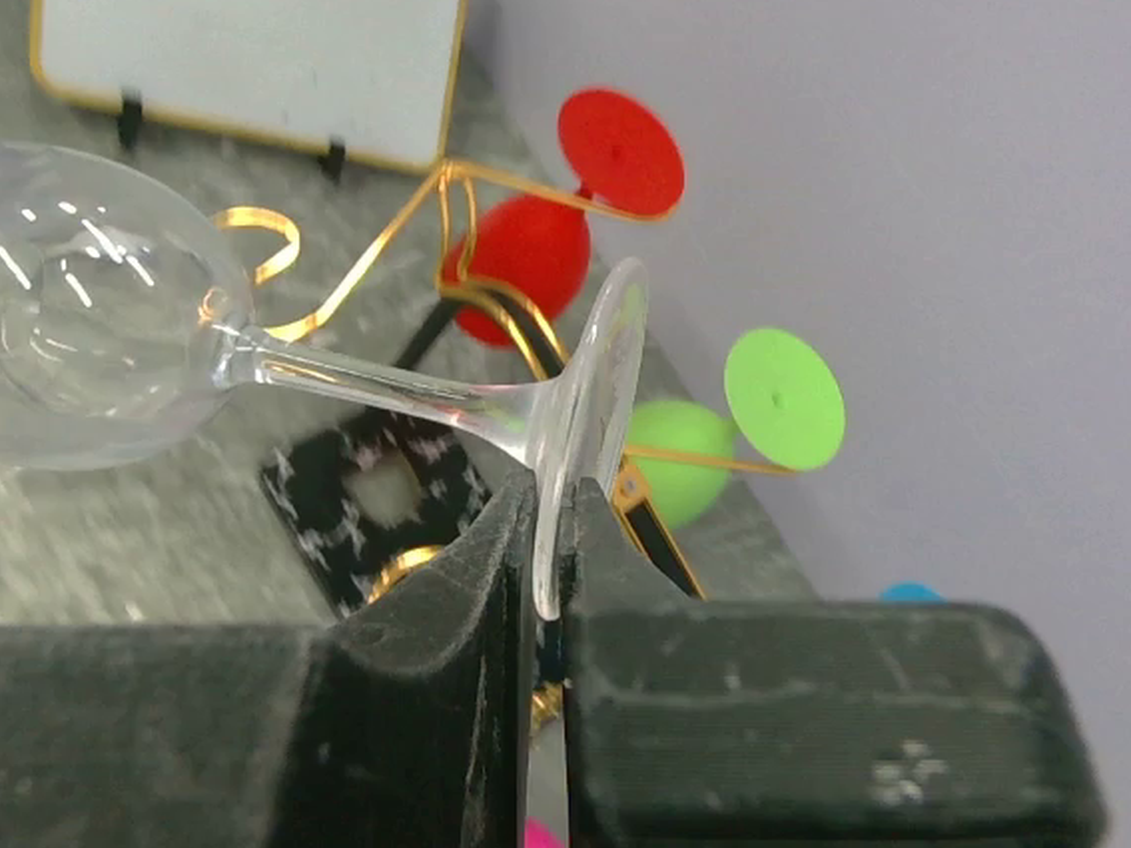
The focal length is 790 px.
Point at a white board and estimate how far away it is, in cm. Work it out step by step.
Pixel: (304, 36)
Opposite edges: (30, 45), (459, 45)
Size in pixels = 459 - 30 = 429 px
Actual size ≈ 31.0 cm
Depth = focal length × actual size / size in pixels = 790 × 31.0 / 429 = 57.1 cm
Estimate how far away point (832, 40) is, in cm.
51.7
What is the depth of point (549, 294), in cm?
46.9
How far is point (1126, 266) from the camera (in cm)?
44.4
